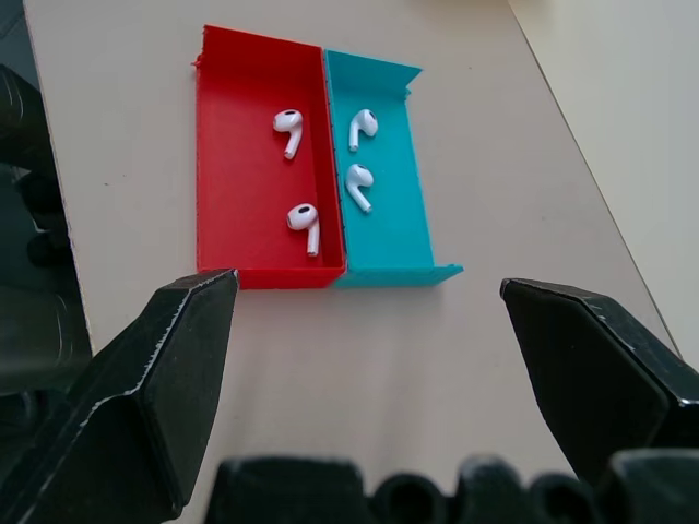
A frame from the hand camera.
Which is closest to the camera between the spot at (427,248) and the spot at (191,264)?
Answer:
The spot at (191,264).
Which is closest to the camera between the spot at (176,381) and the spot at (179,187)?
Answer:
The spot at (176,381).
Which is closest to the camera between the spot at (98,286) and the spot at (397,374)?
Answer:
The spot at (98,286).
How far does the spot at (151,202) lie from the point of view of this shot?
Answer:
234 millimetres.
